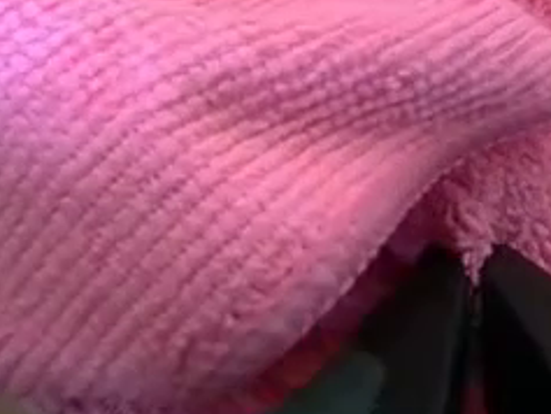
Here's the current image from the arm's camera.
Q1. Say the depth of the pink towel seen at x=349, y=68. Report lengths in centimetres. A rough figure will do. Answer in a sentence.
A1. Relative to the camera, the pink towel seen at x=349, y=68 sits at a depth of 8 cm.

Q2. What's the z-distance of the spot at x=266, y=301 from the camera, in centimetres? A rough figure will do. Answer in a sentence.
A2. Seen from the camera, the spot at x=266, y=301 lies at a depth of 8 cm.

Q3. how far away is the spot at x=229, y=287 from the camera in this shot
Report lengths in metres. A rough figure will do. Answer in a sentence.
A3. The camera is separated from the spot at x=229, y=287 by 0.08 m.

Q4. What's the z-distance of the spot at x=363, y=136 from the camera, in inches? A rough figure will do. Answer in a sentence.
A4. Seen from the camera, the spot at x=363, y=136 lies at a depth of 3 in.

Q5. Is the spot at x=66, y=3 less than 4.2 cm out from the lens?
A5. No

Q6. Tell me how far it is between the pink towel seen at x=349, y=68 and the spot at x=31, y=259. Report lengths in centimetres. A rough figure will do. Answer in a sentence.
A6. distance from the pink towel seen at x=349, y=68 to the spot at x=31, y=259 is roughly 4 cm

